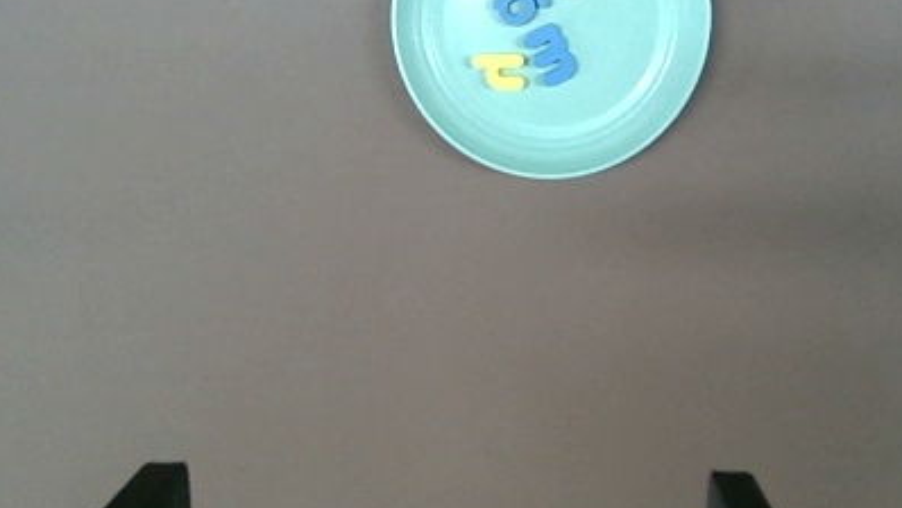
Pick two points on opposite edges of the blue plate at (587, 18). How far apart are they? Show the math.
Real size ≈ 19.9 cm
Opposite edges: (393, 18), (710, 18)
Size in pixels = 710 - 393 = 317 px
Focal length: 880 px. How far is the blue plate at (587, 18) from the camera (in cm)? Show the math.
Distance = focal length · real size / size in pixels = 880 · 19.9 / 317 = 55.2 cm
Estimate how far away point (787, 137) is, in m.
0.58
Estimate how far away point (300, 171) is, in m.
0.60
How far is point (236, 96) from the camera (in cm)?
59.5
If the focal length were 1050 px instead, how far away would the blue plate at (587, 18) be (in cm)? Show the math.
Distance = focal length · real size / size in pixels = 1050 · 19.9 / 317 = 65.9 cm
